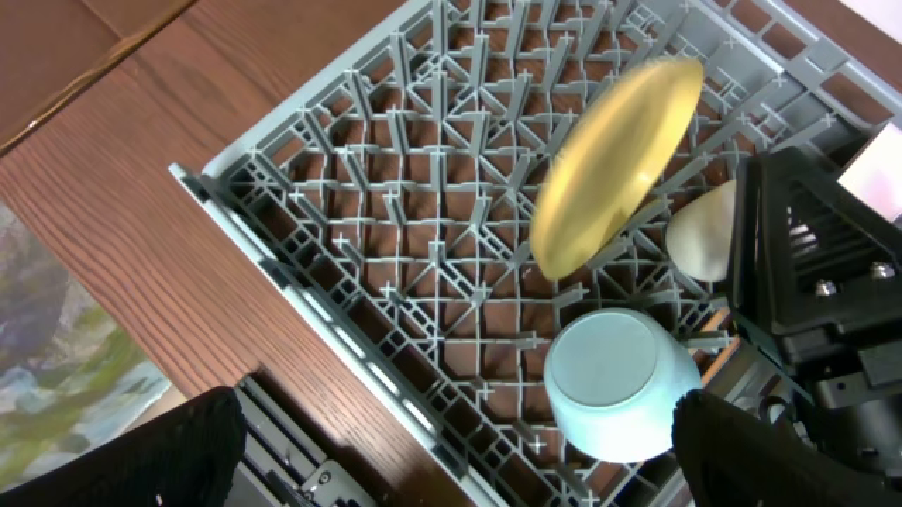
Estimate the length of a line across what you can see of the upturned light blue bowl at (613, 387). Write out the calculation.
Actual span ≈ 11.3 cm
Opposite edges: (583, 452), (649, 317)
Span in pixels = sqrt((649 - 583)^2 + (452 - 317)^2) = 150 px
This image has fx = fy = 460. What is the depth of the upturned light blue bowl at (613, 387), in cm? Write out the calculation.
Depth = focal length * actual span / span in pixels = 460 * 11.3 / 150 = 34.7 cm
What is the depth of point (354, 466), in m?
0.415
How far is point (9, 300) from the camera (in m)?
0.658
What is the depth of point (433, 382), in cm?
42.0
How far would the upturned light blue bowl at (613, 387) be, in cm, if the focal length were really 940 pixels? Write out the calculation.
Depth = focal length * actual span / span in pixels = 940 * 11.3 / 150 = 70.8 cm
